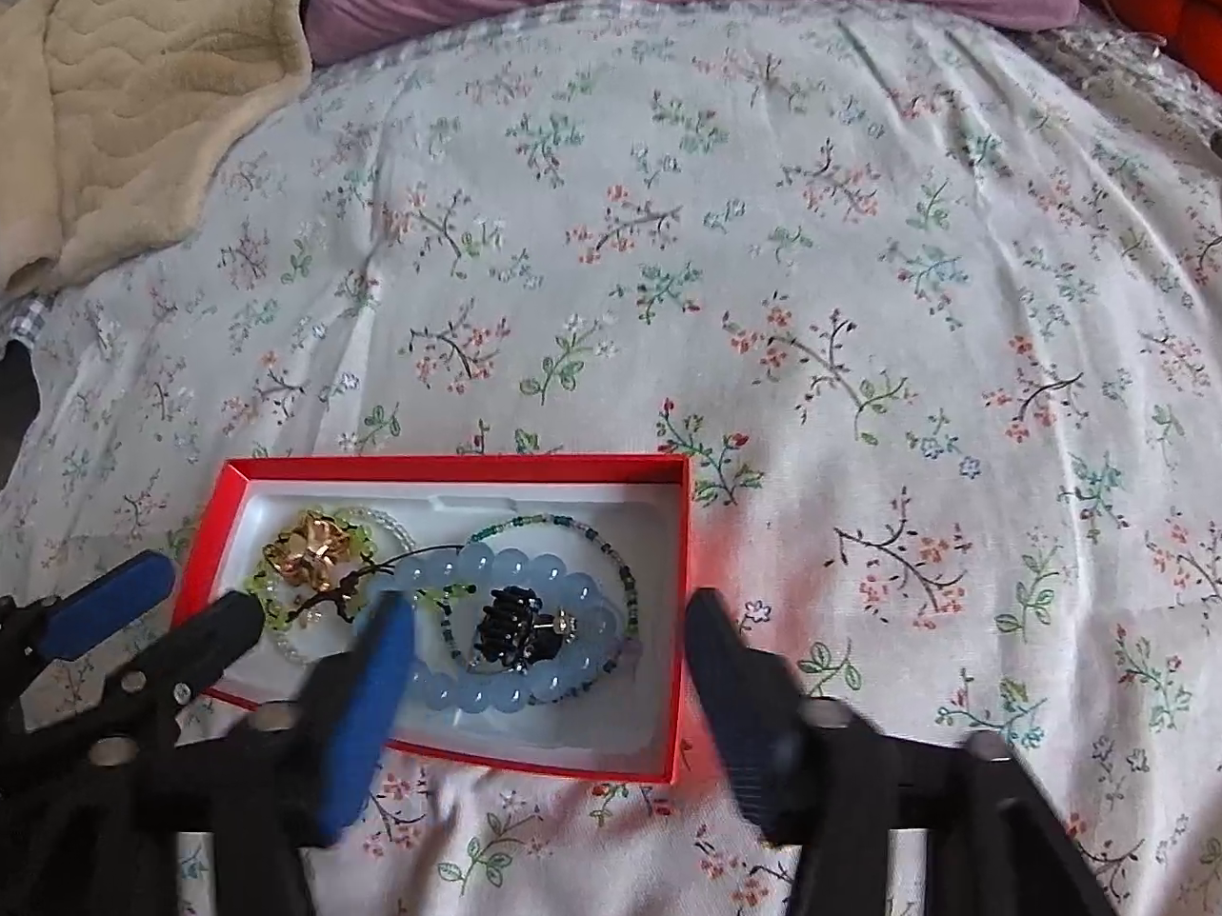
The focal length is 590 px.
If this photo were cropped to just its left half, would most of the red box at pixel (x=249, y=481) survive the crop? yes
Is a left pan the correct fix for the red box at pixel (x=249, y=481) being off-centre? yes
